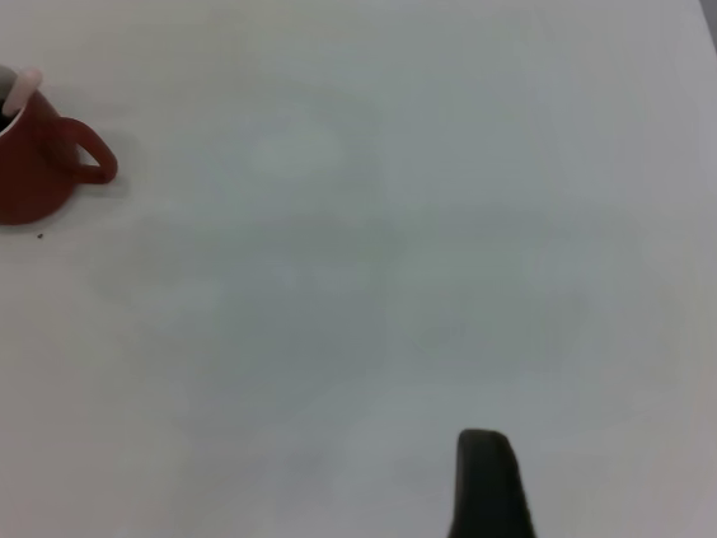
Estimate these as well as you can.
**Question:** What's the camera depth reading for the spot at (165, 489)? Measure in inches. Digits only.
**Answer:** 18.6

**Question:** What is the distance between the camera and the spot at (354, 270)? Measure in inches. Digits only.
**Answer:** 21.3

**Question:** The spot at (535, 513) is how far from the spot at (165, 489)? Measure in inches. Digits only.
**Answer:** 8.7

